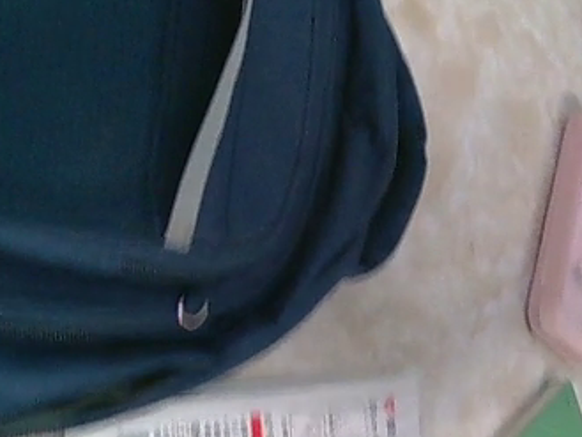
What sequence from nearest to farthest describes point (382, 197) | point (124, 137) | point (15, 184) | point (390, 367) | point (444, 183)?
point (15, 184) → point (124, 137) → point (382, 197) → point (390, 367) → point (444, 183)

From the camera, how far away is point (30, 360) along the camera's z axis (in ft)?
0.738

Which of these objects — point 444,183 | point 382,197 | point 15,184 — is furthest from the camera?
point 444,183

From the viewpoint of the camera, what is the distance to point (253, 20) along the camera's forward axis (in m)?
0.259

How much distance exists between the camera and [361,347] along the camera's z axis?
396 mm

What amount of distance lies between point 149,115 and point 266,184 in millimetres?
50

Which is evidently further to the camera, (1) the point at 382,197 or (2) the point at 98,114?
(1) the point at 382,197

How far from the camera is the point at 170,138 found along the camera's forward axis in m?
0.236

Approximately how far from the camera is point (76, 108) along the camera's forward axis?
219 millimetres

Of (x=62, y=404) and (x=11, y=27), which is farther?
(x=62, y=404)

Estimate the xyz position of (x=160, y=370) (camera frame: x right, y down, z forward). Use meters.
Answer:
(-0.049, 0.057, 0.261)

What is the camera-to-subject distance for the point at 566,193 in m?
0.535

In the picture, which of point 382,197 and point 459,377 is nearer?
point 382,197

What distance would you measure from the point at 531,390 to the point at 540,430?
0.103 feet

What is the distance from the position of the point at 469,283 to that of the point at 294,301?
217mm

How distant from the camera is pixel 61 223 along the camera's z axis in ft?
0.681

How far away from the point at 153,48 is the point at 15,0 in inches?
1.74

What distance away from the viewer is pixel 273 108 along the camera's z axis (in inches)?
10.45

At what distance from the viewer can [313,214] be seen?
11.66 inches

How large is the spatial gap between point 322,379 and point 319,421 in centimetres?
2.4

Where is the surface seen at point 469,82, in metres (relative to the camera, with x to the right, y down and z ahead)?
(0.128, -0.097, 0.501)

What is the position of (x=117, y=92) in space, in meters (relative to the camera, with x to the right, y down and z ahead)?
(-0.055, -0.040, 0.228)

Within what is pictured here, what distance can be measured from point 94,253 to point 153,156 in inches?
1.53
